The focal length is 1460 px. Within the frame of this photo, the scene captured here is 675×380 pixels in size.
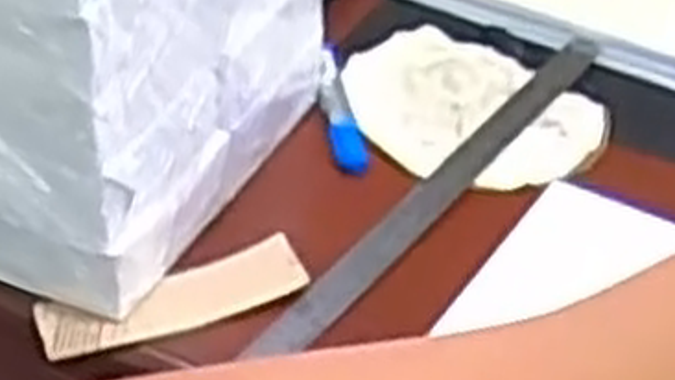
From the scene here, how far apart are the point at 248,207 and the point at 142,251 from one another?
119mm

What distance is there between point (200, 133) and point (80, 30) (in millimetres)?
158

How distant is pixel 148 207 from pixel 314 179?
6.86 inches

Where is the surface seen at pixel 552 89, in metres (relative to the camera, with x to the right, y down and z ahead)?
(0.159, -0.074, 1.088)

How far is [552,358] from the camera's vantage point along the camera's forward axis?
8.06 inches

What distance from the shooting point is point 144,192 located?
0.845 m

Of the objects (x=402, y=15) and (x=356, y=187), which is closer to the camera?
(x=356, y=187)

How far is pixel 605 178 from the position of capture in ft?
3.324

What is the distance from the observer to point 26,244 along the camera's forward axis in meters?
0.871

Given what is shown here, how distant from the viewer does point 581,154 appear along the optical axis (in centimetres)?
103.0

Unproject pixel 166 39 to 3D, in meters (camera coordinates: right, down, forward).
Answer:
(-0.097, -0.086, 0.838)

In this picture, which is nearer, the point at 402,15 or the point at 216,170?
the point at 216,170

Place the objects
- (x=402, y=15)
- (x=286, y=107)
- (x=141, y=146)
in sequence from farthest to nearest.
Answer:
1. (x=402, y=15)
2. (x=286, y=107)
3. (x=141, y=146)

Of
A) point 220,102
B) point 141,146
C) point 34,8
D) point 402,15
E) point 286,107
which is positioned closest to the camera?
point 34,8

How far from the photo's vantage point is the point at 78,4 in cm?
75.0

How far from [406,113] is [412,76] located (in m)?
0.037

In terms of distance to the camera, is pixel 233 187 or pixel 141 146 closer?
pixel 141 146

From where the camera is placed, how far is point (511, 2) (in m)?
1.158

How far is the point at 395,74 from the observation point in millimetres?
1061

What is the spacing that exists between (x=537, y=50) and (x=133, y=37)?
421 mm

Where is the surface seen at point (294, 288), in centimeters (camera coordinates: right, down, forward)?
(-2.7, 6.1, 90.4)

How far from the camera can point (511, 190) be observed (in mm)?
1010
